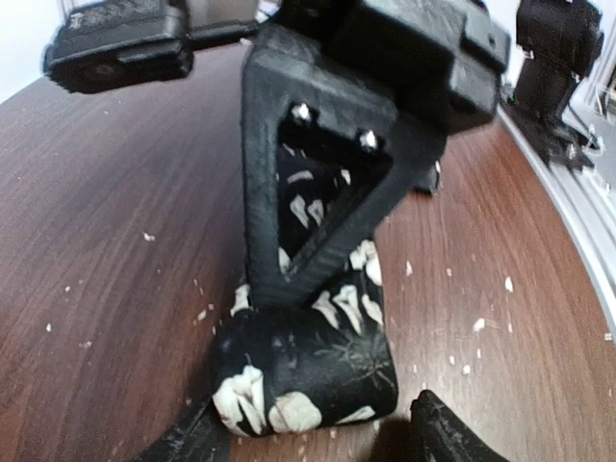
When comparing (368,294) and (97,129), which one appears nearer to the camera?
(368,294)

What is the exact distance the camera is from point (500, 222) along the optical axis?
0.171 m

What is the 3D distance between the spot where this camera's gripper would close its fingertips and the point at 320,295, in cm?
3.7

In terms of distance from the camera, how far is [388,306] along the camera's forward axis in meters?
0.130

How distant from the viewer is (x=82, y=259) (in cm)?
13.4

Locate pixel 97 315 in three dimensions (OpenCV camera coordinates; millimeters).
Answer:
(-94, 32, 115)

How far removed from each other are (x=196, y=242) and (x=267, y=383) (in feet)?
0.291

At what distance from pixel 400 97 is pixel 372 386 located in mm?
84

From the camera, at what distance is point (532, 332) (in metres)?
0.121

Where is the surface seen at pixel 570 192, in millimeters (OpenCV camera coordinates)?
(204, -39, 203)

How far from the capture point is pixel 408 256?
0.149m

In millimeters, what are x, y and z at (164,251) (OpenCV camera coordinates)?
(-72, 5, 142)

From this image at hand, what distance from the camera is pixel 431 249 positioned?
153mm

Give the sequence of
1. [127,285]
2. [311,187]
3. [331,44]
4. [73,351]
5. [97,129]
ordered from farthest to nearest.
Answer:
[97,129] > [311,187] > [127,285] > [73,351] > [331,44]

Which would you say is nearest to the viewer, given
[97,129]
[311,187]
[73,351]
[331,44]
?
[331,44]

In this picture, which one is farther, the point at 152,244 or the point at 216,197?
the point at 216,197

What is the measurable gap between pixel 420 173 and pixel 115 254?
0.140 meters

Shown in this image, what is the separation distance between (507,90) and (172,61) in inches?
14.05

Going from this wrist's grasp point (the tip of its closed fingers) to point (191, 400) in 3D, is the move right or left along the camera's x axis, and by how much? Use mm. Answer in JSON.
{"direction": "left", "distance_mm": 44}

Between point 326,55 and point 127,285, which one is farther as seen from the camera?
point 127,285

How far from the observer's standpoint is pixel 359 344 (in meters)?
0.090

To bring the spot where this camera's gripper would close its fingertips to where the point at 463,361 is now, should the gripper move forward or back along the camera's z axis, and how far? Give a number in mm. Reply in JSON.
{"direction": "forward", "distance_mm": 20}

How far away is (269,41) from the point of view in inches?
2.96

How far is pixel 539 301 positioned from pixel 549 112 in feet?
0.791

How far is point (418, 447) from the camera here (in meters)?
0.083

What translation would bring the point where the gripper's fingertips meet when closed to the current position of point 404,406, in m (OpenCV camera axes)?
(0.030, 0.005, 0.008)

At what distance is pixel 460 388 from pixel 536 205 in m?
0.150
